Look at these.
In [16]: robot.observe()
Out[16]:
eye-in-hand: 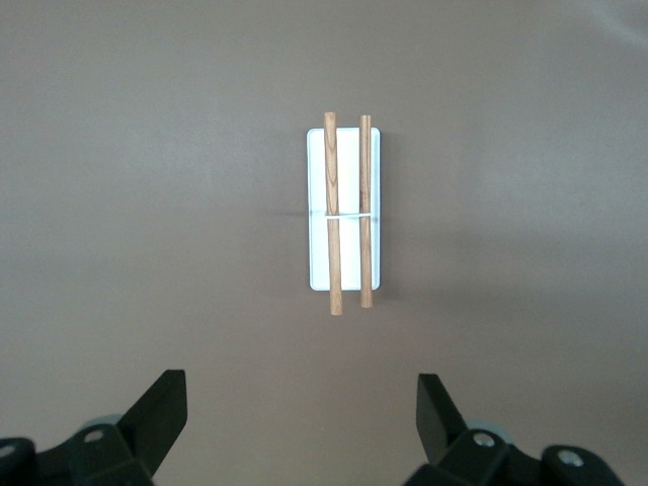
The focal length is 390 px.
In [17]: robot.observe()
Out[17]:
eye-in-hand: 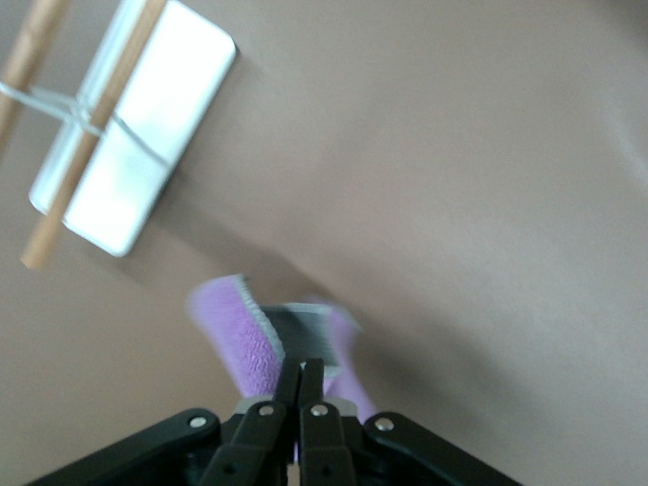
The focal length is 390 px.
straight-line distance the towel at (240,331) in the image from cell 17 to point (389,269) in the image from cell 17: 23 cm
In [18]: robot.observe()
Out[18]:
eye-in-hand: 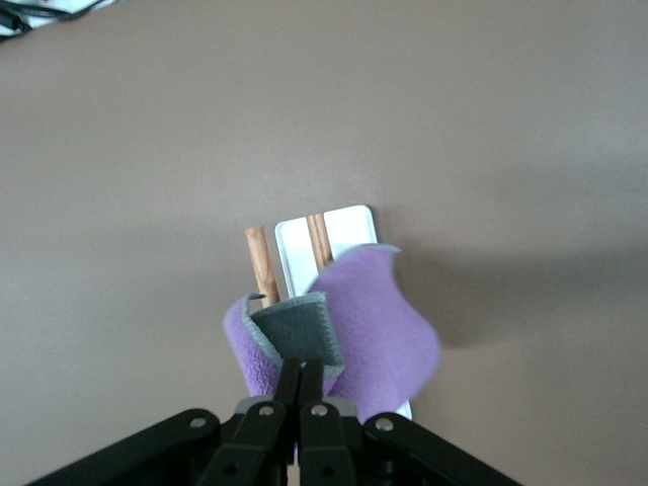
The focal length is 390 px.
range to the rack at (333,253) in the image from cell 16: 52 cm
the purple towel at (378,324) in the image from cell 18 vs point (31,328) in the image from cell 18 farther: point (31,328) in the image from cell 18
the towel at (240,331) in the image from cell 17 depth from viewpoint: 19 cm
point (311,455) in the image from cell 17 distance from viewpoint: 9 cm
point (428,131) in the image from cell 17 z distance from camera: 37 cm
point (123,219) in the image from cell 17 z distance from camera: 38 cm
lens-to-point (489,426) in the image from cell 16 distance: 62 cm
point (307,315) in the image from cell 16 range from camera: 61 cm
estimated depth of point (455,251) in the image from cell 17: 39 cm
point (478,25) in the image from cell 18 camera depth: 35 cm
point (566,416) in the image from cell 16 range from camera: 61 cm
